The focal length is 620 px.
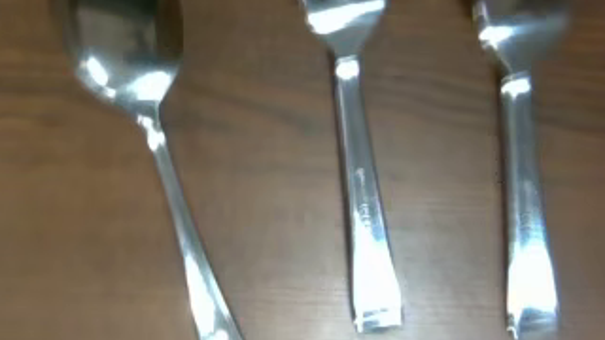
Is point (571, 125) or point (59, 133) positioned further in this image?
point (571, 125)

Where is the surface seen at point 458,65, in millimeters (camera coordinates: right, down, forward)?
(52, -36, 227)

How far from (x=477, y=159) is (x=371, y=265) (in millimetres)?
56

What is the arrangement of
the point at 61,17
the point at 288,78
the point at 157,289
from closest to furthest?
the point at 61,17 < the point at 288,78 < the point at 157,289

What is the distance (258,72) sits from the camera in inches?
8.50

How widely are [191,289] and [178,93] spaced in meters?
0.081

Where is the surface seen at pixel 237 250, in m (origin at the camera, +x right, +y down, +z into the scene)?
(-0.026, 0.031, 0.240)

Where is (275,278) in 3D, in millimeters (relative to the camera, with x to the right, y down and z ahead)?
(-12, 43, 247)

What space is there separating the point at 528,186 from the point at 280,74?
4.04 inches

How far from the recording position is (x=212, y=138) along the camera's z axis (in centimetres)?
22.2

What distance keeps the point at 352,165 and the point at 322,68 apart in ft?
0.126

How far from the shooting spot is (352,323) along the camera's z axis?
0.260 meters

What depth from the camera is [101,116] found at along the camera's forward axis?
0.694ft

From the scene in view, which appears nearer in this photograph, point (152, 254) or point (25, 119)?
point (25, 119)

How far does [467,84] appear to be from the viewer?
0.230m

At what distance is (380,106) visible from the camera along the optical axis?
228 millimetres

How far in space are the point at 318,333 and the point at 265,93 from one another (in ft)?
0.343

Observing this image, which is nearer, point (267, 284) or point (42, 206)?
point (42, 206)

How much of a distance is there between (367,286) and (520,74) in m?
0.096

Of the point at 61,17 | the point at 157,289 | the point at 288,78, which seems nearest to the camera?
the point at 61,17

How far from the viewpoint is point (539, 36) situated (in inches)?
8.80

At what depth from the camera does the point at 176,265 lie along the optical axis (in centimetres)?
23.8

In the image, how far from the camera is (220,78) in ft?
0.703
